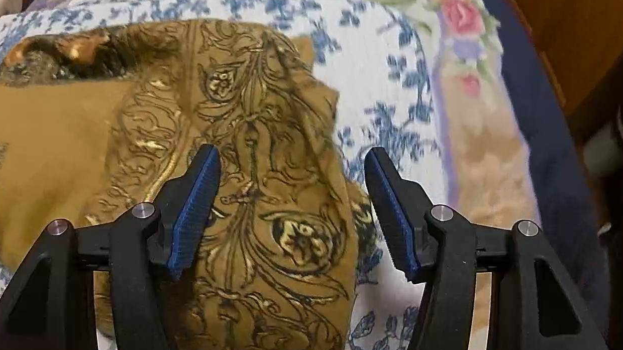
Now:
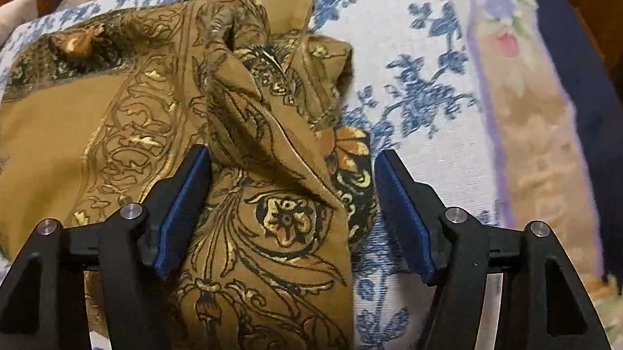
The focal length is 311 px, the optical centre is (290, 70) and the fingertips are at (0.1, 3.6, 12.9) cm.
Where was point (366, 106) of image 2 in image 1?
[344, 145]
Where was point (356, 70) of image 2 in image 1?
[338, 112]
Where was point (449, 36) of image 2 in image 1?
[420, 89]
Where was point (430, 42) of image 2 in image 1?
[403, 93]
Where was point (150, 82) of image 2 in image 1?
[155, 91]
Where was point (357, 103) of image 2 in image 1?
[338, 141]
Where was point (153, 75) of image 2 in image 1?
[159, 85]
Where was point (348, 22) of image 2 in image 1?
[333, 67]
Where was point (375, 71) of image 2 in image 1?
[353, 114]
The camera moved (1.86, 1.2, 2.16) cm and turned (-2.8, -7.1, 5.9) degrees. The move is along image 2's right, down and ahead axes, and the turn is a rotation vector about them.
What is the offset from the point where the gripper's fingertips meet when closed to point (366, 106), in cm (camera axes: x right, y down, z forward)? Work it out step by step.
In image 1: (344, 145)
Lens distortion: small
Corrected for the turn = (344, 145) rotated by (2.8, 7.1, -5.9) degrees = (391, 123)
Shift in x = 391 - 366 = 25 px
Pixels from centre = 391 - 290 = 101 px
Depth = (focal length * move right - pixels from centre * move ahead) / shift = (311 * 1.86 - 101 * 2.16) / 25 = (578.46 - 218.16) / 25 = 360.3 / 25 = 14.4 cm
Right of the camera = (x - centre x) * depth / focal length = (366 - 290) * 14.4 / 311 = 3.5 cm
Down from the camera = (y - centre y) * depth / focal length = (106 - 70) * 14.4 / 311 = 1.7 cm
From the fingertips = (right, down, depth) - fingertips = (3.5, 1.7, 14.4) - (0.1, 3.6, 12.9) = (3.4, -1.9, 1.5) cm
Between the fingers? no
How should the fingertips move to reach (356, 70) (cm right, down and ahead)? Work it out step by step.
In image 1: (338, 112)
Lens distortion: small
Corrected for the turn = (338, 112) rotated by (2.8, 7.1, -5.9) degrees = (381, 90)
Shift in x = 381 - 356 = 25 px
Pixels from centre = 381 - 290 = 91 px
Depth = (focal length * move right - pixels from centre * move ahead) / shift = (311 * 1.86 - 91 * 2.16) / 25 = (578.46 - 196.56) / 25 = 381.9 / 25 = 15.3 cm
Right of the camera = (x - centre x) * depth / focal length = (356 - 290) * 15.3 / 311 = 3.2 cm
Down from the camera = (y - centre y) * depth / focal length = (70 - 70) * 15.3 / 311 = 0.0 cm
From the fingertips = (right, down, depth) - fingertips = (3.2, 0.0, 15.3) - (0.1, 3.6, 12.9) = (3.1, -3.6, 2.4) cm
Between the fingers? no
